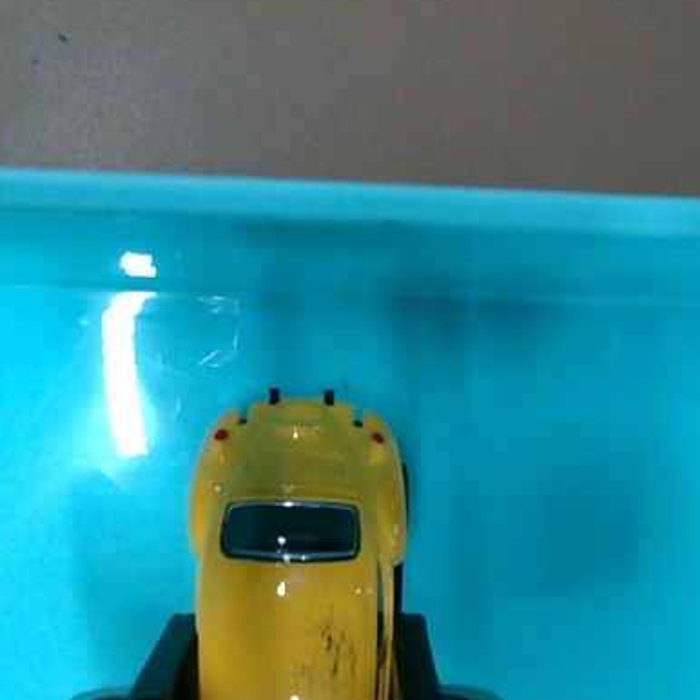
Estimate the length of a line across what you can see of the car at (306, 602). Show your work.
True span ≈ 4.0 cm
Edges: (196, 602), (396, 602)
Apparent span = 396 − 196 = 200 px
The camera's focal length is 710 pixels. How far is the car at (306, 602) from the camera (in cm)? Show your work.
Distance = focal length × true span ÷ apparent span = 710 × 4.0 ÷ 200 = 14.2 cm
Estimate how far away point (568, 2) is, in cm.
17.0
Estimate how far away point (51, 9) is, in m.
0.16
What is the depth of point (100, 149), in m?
0.16
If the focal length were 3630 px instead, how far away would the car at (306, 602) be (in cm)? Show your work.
Distance = focal length × true span ÷ apparent span = 3630 × 4.0 ÷ 200 = 72.6 cm
